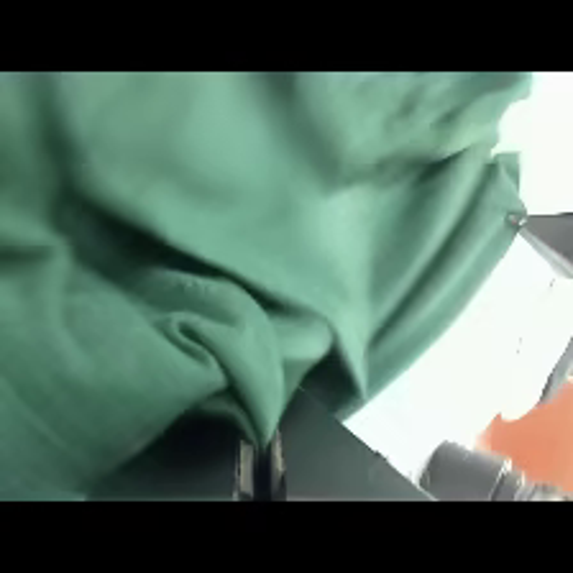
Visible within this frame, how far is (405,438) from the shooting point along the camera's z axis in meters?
0.585

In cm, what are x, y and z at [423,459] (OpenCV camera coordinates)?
(16.6, 17.3, 65.4)

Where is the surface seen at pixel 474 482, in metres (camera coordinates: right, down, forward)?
(0.212, 0.190, 0.627)

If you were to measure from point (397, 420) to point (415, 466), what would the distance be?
0.114 metres

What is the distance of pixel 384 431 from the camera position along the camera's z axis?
53.0cm

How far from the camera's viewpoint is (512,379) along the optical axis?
92.4 centimetres

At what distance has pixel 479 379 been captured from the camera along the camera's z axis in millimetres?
763

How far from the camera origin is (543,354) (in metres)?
1.056

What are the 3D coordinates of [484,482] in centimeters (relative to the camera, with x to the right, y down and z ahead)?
(22.0, 18.8, 62.2)

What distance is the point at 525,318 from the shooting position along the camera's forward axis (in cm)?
87.7

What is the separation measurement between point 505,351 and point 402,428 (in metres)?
0.330

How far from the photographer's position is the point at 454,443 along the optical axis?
684mm

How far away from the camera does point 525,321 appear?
88.1 cm

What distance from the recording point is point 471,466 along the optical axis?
25.14 inches
